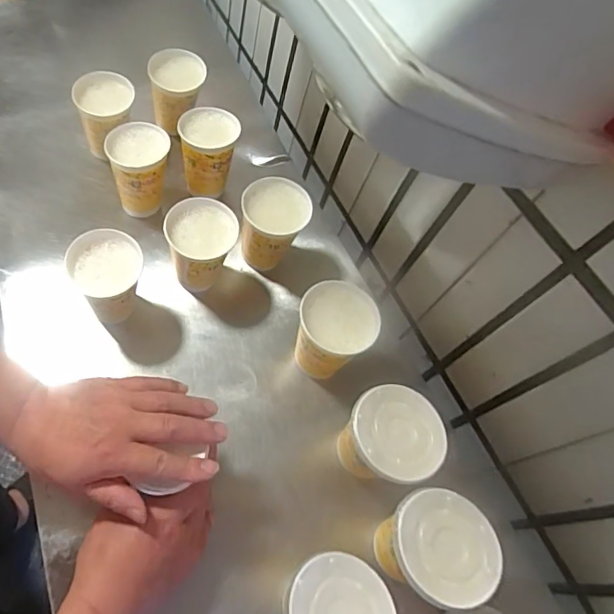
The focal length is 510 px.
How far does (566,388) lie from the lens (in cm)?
51.9

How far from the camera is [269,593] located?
0.503m

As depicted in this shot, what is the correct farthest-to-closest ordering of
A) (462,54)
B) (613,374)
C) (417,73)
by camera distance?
(613,374) → (462,54) → (417,73)

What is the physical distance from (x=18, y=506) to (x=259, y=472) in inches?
31.36

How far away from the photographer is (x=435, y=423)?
484mm

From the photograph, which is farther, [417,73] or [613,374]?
[613,374]

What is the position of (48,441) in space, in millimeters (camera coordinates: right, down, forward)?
(-197, 101, 366)

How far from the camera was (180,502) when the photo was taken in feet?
1.408

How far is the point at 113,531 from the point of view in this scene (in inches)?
15.71

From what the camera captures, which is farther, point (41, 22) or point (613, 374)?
point (41, 22)

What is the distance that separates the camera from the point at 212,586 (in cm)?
49.7

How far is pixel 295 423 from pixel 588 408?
25.9cm

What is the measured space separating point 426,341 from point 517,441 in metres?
0.139

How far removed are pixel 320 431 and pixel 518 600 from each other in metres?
0.279

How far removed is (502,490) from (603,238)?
329mm

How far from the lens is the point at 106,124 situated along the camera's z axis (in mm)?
576

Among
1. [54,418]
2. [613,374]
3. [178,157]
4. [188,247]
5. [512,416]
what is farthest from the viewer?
[178,157]

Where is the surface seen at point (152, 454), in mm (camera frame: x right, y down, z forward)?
(-122, 112, 391)

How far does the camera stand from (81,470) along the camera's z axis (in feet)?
1.208

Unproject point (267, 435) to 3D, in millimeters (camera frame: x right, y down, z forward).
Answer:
(-49, 132, 560)

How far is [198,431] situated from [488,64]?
319 mm

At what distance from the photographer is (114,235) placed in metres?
0.497
